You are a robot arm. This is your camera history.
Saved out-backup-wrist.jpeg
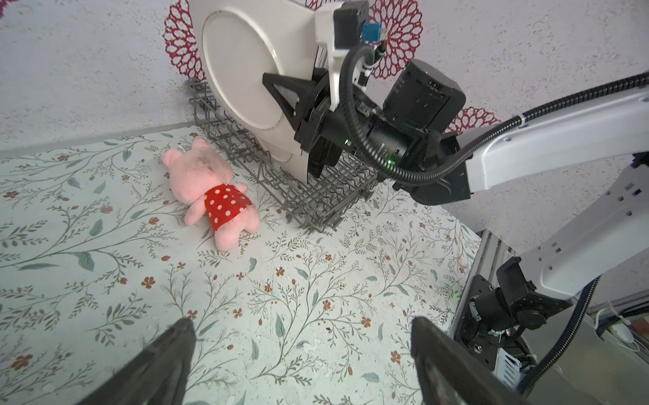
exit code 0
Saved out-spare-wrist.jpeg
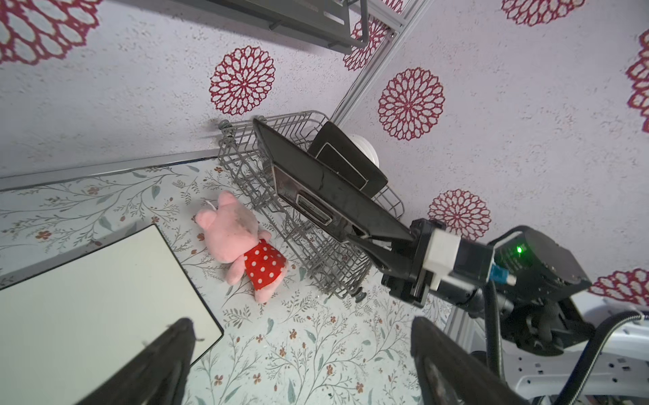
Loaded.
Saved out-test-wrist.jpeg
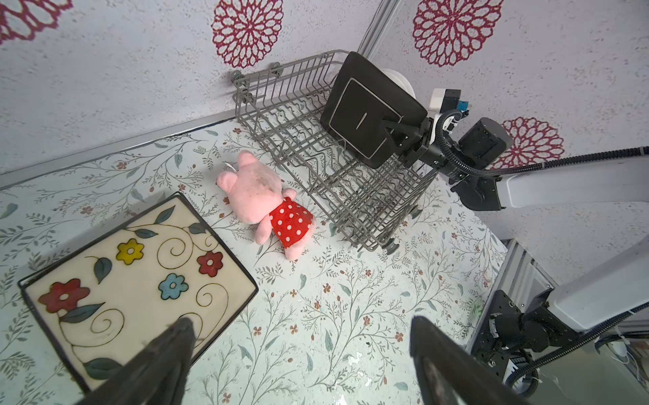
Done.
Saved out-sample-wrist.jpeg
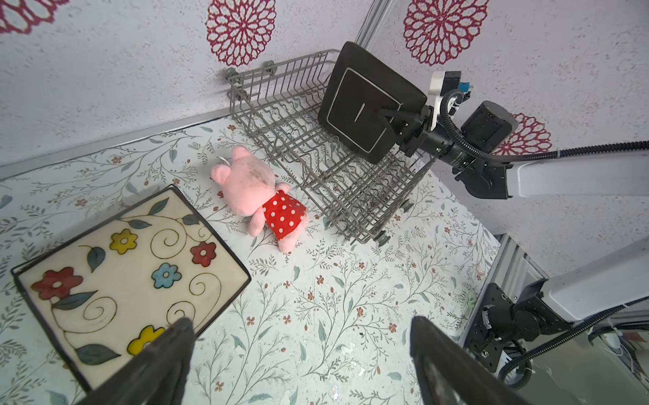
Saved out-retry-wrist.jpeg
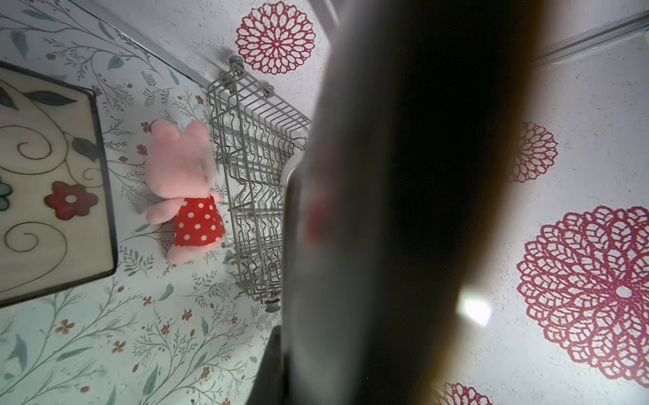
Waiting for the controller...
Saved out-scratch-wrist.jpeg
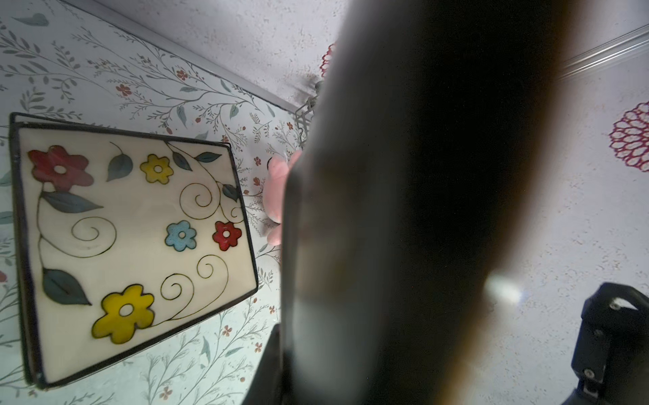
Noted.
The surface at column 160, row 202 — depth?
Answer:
The depth is 10 inches.
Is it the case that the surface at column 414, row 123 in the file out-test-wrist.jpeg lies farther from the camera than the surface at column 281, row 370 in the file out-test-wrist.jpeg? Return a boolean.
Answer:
True
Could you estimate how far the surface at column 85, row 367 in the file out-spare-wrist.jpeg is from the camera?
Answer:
About 11 inches from the camera.
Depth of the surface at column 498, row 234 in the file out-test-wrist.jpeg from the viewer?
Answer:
Around 29 inches.
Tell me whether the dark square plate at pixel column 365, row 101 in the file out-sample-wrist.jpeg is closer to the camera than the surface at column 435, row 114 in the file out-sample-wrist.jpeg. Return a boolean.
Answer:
False
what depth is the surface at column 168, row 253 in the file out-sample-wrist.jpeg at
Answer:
14 inches from the camera.
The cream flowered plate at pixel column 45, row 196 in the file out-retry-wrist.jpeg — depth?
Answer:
Estimated at 9 inches.
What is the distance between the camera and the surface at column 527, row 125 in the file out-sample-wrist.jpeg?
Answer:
23 inches, roughly.
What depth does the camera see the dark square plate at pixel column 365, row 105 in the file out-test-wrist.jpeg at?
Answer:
The camera is 20 inches from the dark square plate at pixel column 365, row 105 in the file out-test-wrist.jpeg.
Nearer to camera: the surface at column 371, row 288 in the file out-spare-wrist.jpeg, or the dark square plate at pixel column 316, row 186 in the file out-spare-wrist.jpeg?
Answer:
The dark square plate at pixel column 316, row 186 in the file out-spare-wrist.jpeg is the nearer one.
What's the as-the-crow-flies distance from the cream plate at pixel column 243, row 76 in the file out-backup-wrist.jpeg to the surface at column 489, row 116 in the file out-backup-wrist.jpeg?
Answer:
Straight line: 25 inches.
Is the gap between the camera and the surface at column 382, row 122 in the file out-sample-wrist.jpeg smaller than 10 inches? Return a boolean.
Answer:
False
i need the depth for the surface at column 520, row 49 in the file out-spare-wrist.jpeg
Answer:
Close to 22 inches.
